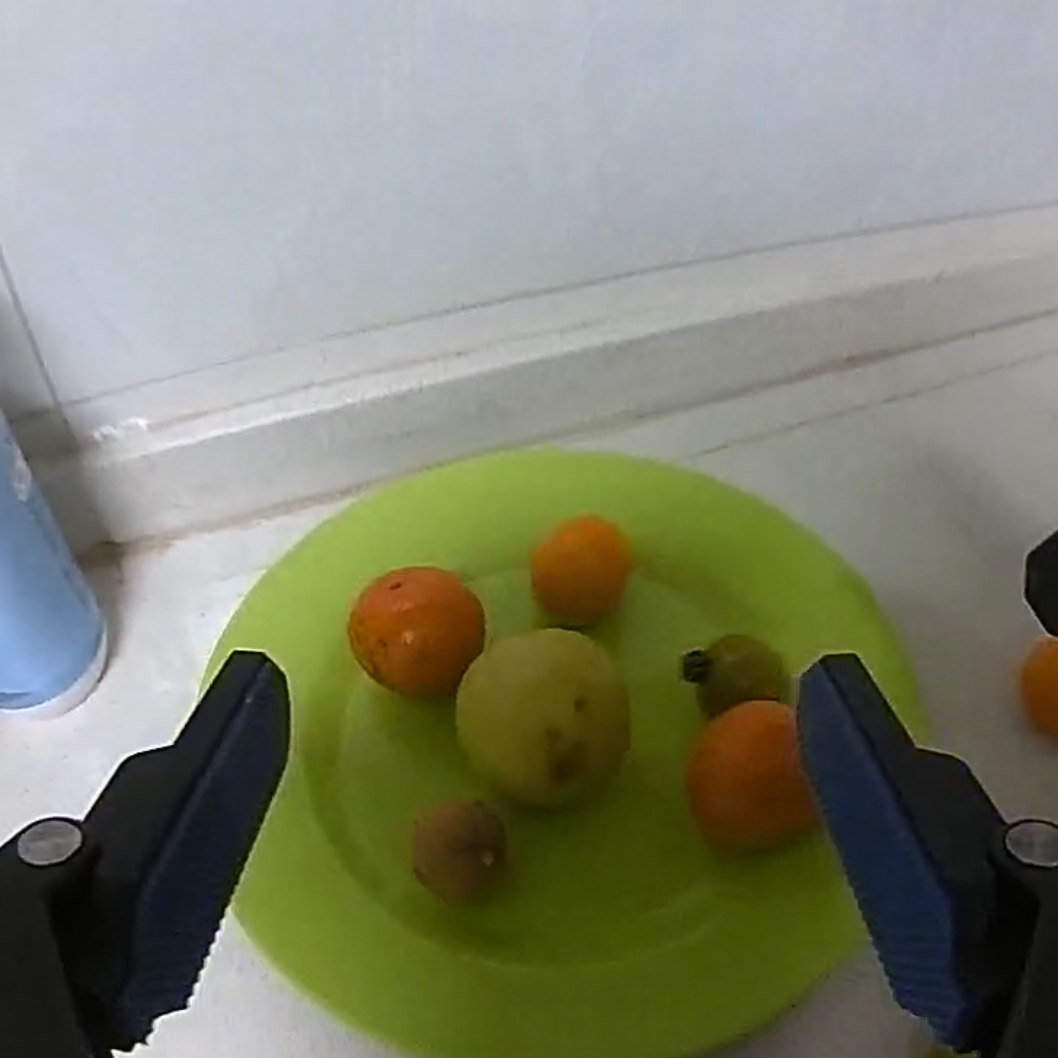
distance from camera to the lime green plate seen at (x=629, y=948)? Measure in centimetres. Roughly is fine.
21 cm
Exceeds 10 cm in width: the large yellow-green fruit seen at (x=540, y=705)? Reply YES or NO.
NO
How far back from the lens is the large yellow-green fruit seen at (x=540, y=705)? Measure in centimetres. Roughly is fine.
22 cm
